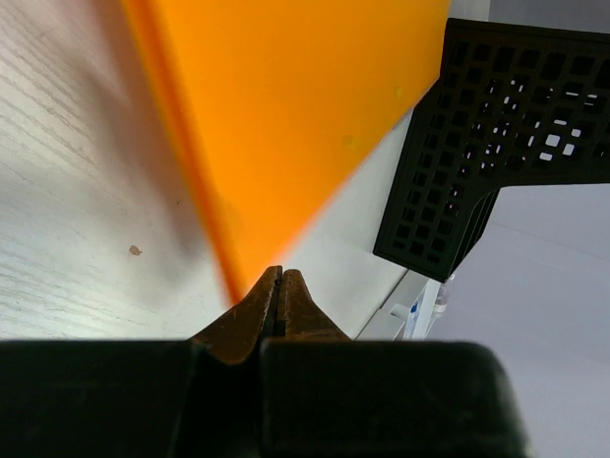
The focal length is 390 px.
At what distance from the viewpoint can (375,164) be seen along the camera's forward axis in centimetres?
37.1

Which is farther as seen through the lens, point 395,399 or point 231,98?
point 231,98

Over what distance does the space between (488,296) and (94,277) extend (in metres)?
0.982

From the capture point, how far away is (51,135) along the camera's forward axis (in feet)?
0.410

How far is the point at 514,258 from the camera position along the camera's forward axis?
3.215ft

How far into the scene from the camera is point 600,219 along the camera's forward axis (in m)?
0.791

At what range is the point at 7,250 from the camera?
12.5 centimetres

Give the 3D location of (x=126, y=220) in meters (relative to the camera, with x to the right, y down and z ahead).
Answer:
(-0.075, -0.004, 0.160)

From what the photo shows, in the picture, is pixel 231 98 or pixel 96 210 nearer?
pixel 96 210

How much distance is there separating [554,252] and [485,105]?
749 millimetres

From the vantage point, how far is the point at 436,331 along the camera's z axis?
3.174ft

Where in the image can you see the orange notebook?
[285,101]

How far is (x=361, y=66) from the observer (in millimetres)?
262

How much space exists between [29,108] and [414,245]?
1.259 feet

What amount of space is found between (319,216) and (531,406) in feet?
2.731

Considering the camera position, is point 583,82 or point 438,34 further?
point 438,34

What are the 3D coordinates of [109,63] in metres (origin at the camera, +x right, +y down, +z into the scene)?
(-0.068, -0.058, 0.133)

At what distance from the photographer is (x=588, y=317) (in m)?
0.881
